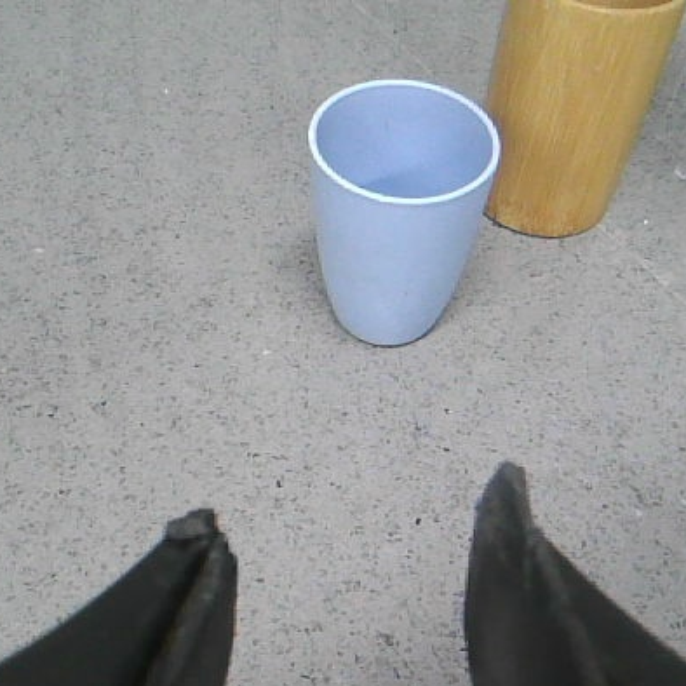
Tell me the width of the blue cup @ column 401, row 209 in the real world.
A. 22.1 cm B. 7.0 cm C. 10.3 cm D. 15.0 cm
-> B
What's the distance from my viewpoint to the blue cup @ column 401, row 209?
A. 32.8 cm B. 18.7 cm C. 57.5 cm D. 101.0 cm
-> A
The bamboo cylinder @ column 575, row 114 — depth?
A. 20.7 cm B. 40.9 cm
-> B
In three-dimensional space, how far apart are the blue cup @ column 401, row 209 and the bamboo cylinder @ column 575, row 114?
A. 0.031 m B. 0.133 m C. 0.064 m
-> B
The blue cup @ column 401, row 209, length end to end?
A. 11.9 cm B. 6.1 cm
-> A
